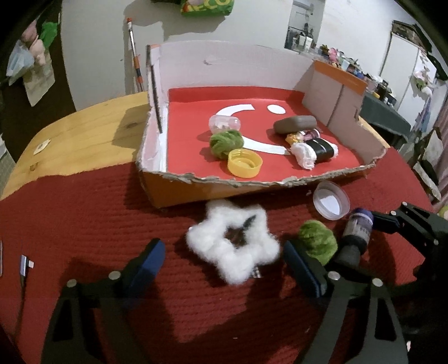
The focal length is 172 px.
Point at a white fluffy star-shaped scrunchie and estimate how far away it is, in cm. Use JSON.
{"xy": [232, 246], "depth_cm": 10.5}
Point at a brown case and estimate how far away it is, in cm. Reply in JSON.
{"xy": [294, 124], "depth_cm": 17.8}
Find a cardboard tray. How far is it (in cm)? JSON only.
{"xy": [251, 182], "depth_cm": 10.2}
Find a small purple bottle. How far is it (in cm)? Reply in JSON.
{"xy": [357, 229], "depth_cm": 10.9}
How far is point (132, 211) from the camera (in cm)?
13.1
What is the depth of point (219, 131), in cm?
17.2
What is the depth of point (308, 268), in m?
0.077
